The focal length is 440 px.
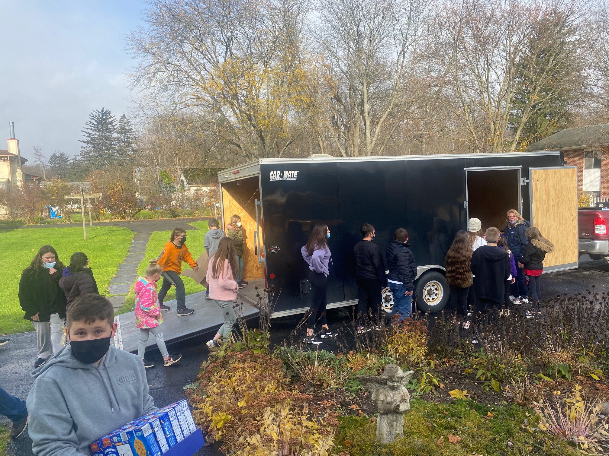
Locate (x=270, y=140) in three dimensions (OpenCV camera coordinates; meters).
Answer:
(-1.73, -4.50, 22.50)

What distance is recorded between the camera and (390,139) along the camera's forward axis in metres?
24.9

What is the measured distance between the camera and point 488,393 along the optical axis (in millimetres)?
4336

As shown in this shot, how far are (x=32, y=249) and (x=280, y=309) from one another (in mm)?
15833

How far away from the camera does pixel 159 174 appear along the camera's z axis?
40344 millimetres

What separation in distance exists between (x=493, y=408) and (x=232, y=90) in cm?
1892

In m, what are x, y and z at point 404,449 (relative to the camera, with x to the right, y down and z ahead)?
(0.73, 1.63, 3.21)

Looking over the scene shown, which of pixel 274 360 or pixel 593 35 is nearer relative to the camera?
pixel 274 360

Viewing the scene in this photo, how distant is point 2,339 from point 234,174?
188 inches

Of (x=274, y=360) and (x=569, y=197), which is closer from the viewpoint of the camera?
(x=274, y=360)

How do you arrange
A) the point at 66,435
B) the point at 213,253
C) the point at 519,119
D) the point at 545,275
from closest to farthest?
the point at 66,435
the point at 213,253
the point at 545,275
the point at 519,119

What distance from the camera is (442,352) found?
5121 mm

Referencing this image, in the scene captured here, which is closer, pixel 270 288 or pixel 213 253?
pixel 270 288

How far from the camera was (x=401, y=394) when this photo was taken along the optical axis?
10.4 ft

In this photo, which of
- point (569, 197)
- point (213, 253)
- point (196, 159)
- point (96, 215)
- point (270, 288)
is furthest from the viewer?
point (196, 159)

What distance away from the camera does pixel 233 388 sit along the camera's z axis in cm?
410

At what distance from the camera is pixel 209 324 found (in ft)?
23.1

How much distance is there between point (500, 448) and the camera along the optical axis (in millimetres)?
3393

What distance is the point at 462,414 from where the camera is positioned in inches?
151

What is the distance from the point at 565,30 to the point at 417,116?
7096 mm

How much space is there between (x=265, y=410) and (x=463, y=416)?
1734mm

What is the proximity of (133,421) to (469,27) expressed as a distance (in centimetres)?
2093

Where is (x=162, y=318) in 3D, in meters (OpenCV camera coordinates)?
(-2.41, 1.54, 7.45)
